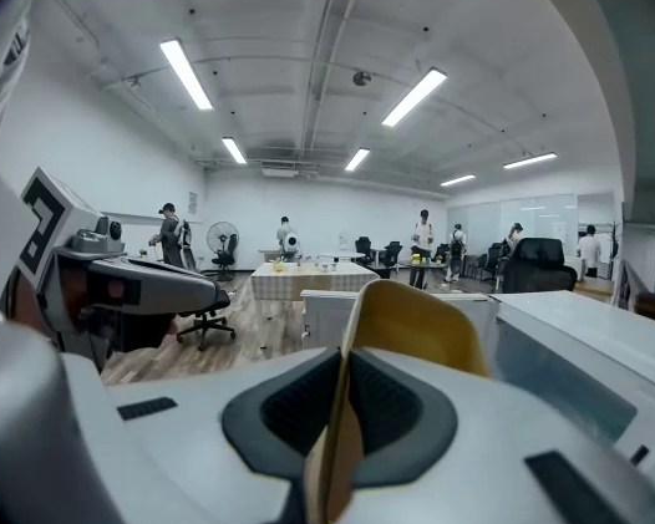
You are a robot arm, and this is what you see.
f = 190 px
**Question:** What is the depth value of the container at column 421, row 322? Answer in a sentence.
**Answer:** The depth of the container at column 421, row 322 is 0.15 m.

**Question:** depth of point column 314, row 273 relative to point column 502, row 329, how much more
Answer in a sentence.
**Answer:** Relative to the camera, point column 314, row 273 is deeper than point column 502, row 329 by 1.54 m.

**Question:** Find the depth of point column 204, row 346. Answer in a sentence.
**Answer:** The image puts point column 204, row 346 at a depth of 1.67 m.

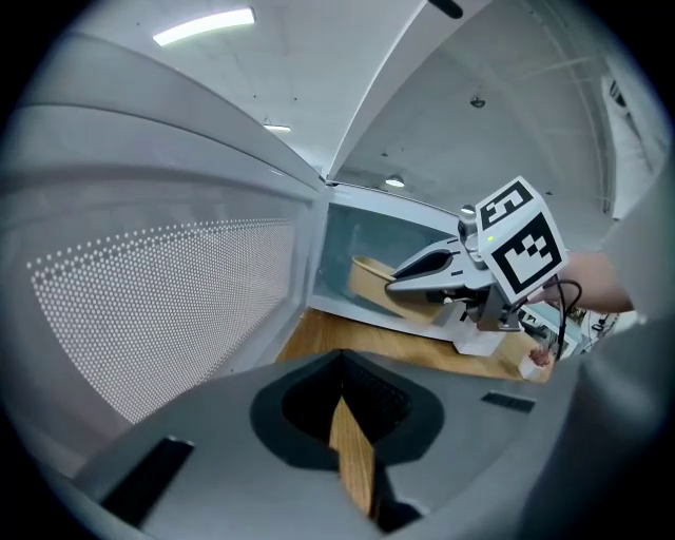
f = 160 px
**Question:** What is the depth value of point column 365, row 344? Answer in a sentence.
**Answer:** The depth of point column 365, row 344 is 0.27 m.

**Question:** depth of the container at column 369, row 284 relative to point column 204, row 344, how much more
Answer in a sentence.
**Answer:** Relative to the camera, the container at column 369, row 284 is deeper than point column 204, row 344 by 0.14 m.

**Question:** Find the depth of point column 214, row 251. Answer in a sentence.
**Answer:** The image puts point column 214, row 251 at a depth of 0.08 m.

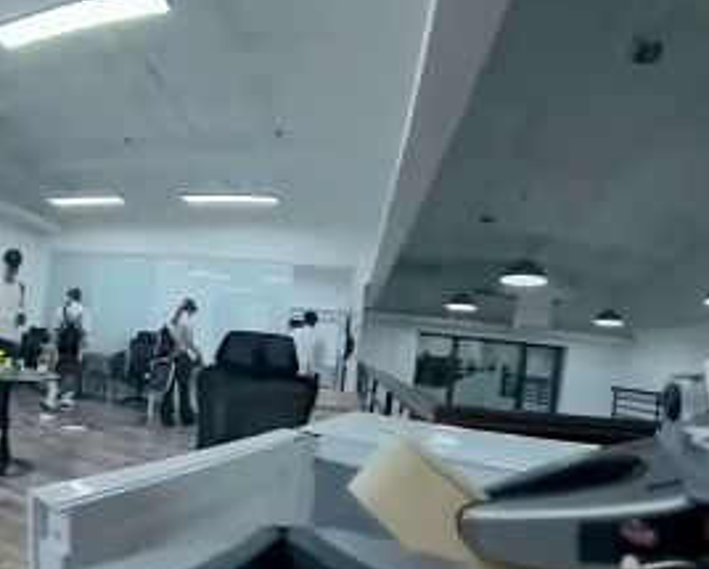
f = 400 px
**Question:** What is the depth value of the container at column 408, row 493? Answer in a sentence.
**Answer:** The depth of the container at column 408, row 493 is 0.20 m.

**Question:** depth of point column 162, row 268 relative to point column 517, row 490, how much more
Answer in a sentence.
**Answer:** Relative to the camera, point column 162, row 268 is deeper than point column 517, row 490 by 5.07 m.

**Question:** Find the depth of point column 75, row 19. Answer in a sentence.
**Answer:** The image puts point column 75, row 19 at a depth of 1.69 m.

